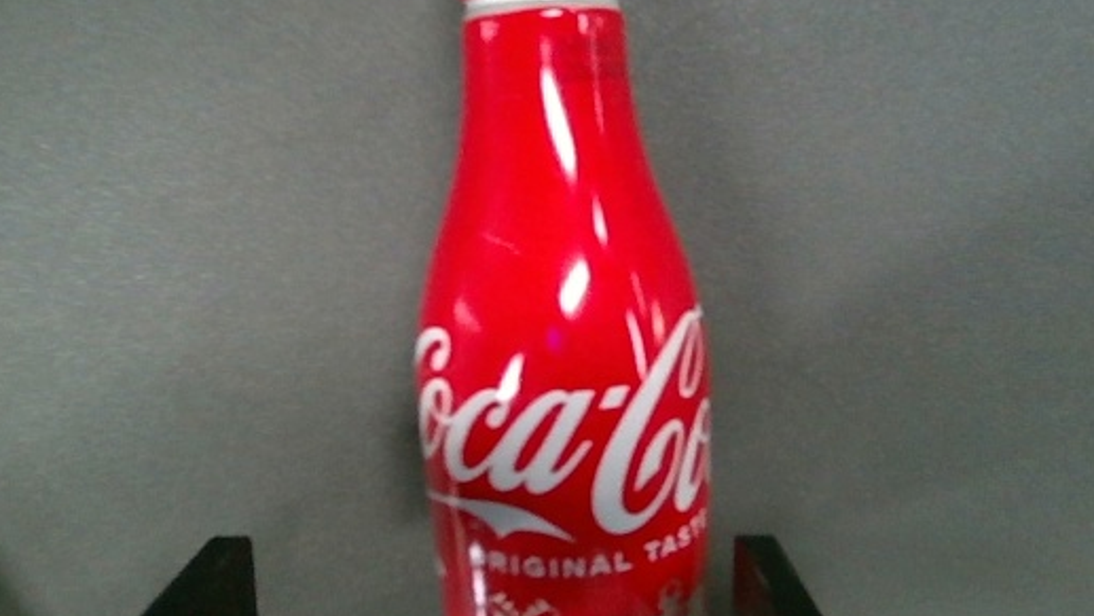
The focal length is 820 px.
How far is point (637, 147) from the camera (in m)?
0.14
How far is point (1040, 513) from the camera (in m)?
0.17
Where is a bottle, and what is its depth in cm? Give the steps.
Pixel: (561, 375)
Edges: (419, 335), (700, 319)
Apparent span = sqrt((700 - 419)^2 + (335 - 319)^2) = 281 px
Real span ≈ 4.8 cm
Distance = focal length * real span / apparent span = 820 * 4.8 / 281 = 14.0 cm
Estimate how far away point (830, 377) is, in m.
0.17
